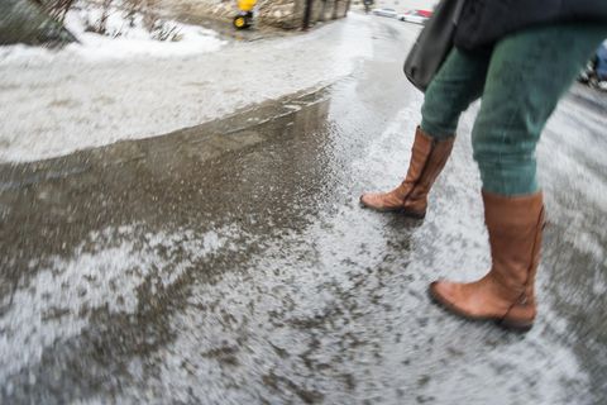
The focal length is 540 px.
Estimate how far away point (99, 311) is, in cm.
130.8
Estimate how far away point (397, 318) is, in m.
1.44
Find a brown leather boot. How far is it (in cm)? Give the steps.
Location: (506, 266)
Opposite edges: (482, 318), (533, 194)
Size in pixels = sqrt((533 - 482)^2 + (318 - 194)^2) = 134 px
Real size ≈ 36.0 cm
Depth = focal length * real size / size in pixels = 540 * 36.0 / 134 = 145.1 cm
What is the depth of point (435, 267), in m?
1.68
